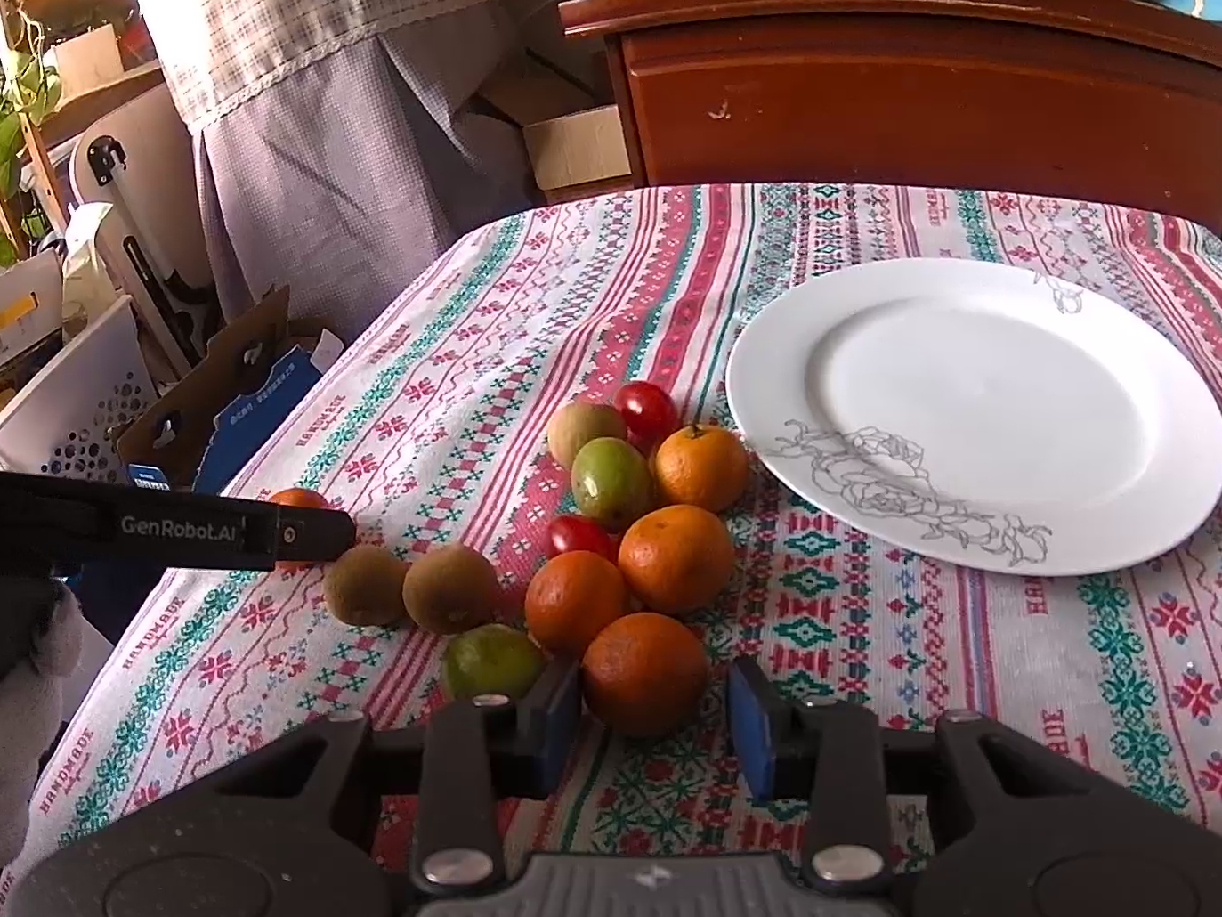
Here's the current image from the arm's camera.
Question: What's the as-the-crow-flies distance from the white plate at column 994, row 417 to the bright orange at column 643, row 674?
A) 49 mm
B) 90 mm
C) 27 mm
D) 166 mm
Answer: D)

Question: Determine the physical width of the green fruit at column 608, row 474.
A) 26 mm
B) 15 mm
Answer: A)

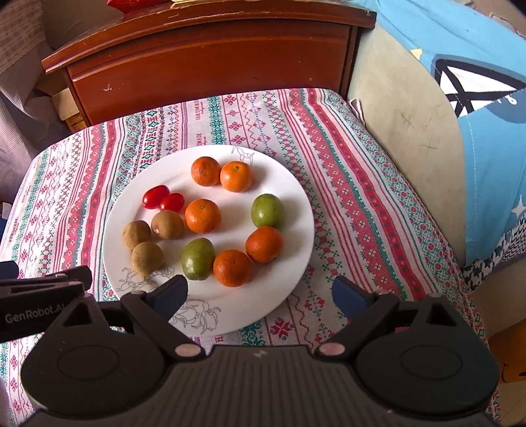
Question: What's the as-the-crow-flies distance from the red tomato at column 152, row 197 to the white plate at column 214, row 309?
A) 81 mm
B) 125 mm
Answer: B)

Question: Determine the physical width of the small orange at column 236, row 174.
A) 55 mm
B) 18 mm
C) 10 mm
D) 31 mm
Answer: D)

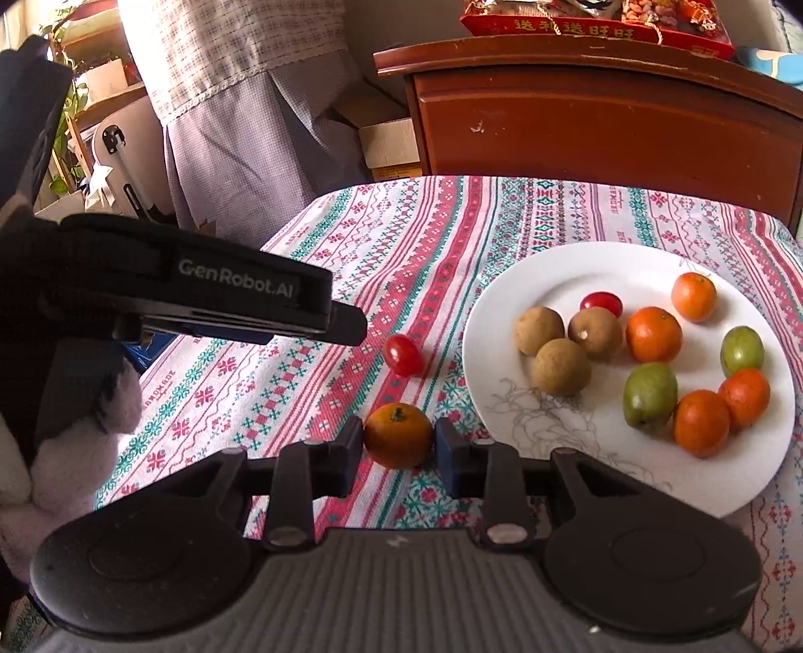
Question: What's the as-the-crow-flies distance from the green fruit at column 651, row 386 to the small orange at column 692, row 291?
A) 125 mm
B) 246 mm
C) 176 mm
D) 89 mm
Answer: D)

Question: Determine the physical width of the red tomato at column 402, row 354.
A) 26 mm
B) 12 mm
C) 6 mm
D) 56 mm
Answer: A)

